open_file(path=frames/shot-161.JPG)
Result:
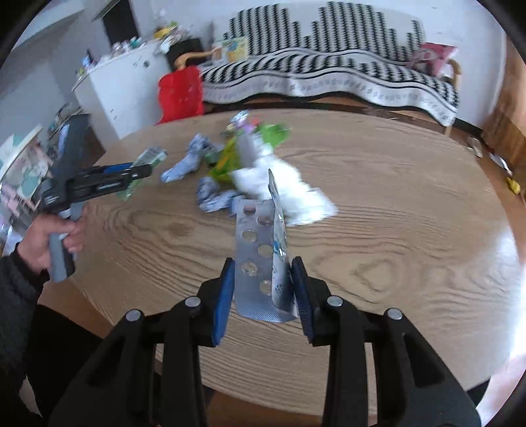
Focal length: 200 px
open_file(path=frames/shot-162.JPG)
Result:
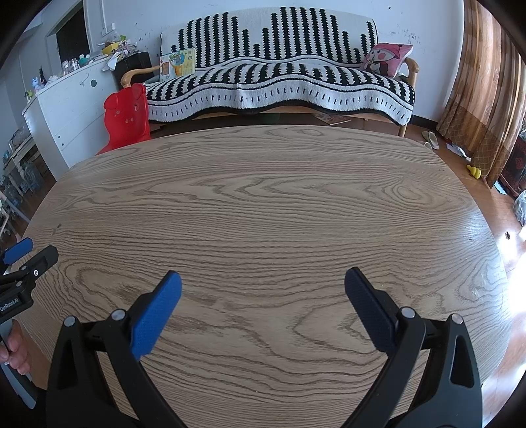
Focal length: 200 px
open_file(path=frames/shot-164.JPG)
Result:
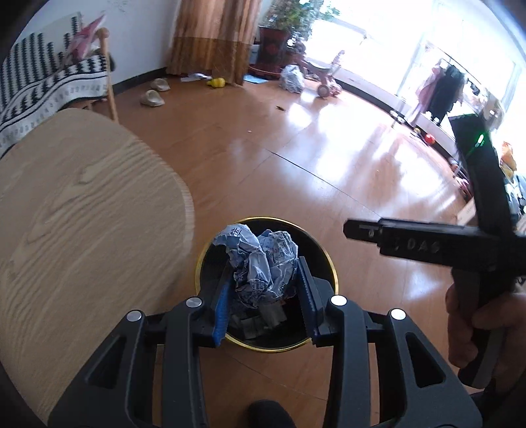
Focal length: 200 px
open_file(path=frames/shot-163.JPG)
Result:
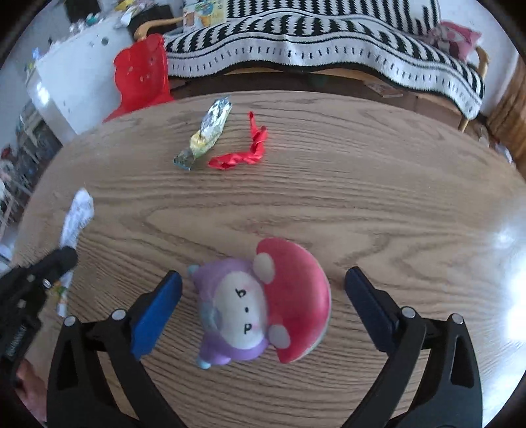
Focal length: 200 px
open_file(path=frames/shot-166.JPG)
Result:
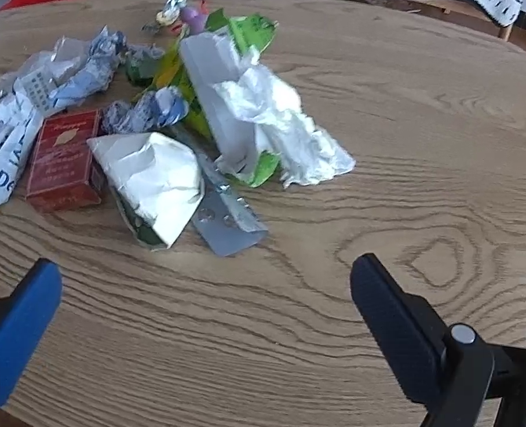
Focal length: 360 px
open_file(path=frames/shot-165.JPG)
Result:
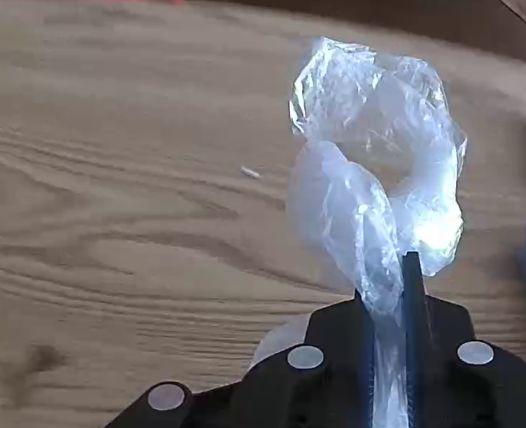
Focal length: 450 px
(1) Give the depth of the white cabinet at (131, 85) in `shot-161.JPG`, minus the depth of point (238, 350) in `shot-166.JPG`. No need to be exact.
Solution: 33 inches.
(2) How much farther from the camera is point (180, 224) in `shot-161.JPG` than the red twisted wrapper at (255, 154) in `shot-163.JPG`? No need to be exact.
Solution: 4 inches.
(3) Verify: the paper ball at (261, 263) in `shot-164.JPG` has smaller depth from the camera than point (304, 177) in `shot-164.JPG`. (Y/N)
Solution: Y.
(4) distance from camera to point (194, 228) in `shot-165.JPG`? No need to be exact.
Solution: Approximately 9 inches.
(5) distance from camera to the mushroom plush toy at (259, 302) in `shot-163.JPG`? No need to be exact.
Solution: Approximately 3 inches.
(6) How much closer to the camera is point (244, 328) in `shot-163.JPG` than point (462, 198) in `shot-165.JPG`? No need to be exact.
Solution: 7 inches.
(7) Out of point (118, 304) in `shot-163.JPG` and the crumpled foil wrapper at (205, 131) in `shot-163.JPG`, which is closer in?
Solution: Point (118, 304) in `shot-163.JPG`.
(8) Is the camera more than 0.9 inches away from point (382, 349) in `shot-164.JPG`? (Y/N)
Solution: Y.
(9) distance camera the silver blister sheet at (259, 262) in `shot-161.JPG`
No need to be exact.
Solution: Approximately 5 inches.
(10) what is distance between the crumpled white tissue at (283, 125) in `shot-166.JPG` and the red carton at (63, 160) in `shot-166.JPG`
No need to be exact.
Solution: Approximately 6 inches.
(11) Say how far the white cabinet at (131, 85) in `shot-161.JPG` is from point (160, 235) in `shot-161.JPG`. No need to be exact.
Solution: Approximately 60 inches.
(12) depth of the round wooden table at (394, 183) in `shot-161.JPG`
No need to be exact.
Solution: Approximately 10 inches.
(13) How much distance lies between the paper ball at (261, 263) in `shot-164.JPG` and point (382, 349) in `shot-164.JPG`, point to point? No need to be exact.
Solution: Approximately 3 inches.
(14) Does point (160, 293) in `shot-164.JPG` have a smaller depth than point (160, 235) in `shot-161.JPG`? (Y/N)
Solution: Y.
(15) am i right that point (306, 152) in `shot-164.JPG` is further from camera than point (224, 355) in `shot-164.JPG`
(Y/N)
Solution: Y.
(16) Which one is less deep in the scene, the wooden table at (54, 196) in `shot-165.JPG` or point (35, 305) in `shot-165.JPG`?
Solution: Point (35, 305) in `shot-165.JPG`.
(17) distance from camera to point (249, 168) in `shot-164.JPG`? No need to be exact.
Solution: Approximately 34 inches.
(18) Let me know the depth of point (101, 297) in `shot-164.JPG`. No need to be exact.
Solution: Approximately 4 inches.
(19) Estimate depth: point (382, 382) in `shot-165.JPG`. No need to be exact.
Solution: Approximately 4 inches.
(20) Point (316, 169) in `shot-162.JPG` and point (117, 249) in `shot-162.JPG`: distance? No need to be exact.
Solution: Approximately 13 inches.
